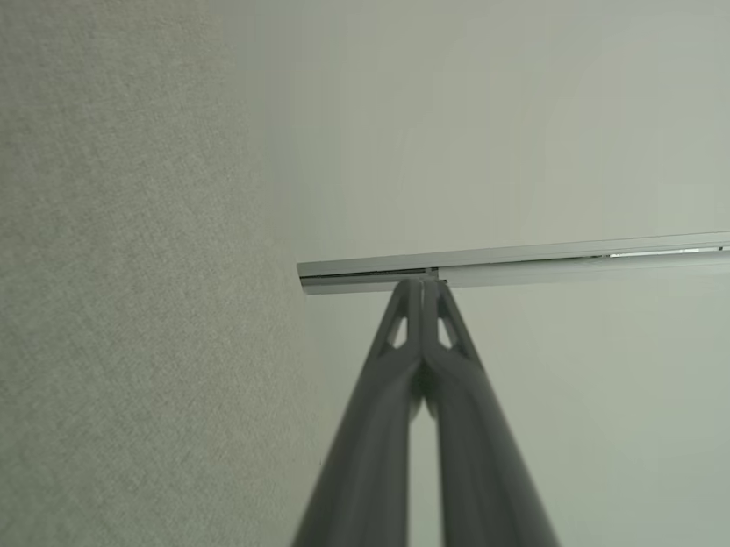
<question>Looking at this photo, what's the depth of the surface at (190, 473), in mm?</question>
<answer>About 245 millimetres.</answer>
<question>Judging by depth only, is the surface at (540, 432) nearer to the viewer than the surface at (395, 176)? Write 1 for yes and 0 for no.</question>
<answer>0</answer>
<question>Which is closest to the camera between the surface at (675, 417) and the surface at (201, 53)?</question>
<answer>Closer: the surface at (201, 53)</answer>
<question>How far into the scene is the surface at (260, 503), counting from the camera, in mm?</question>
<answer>Around 310 millimetres.</answer>
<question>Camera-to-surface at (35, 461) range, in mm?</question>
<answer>169 millimetres.</answer>
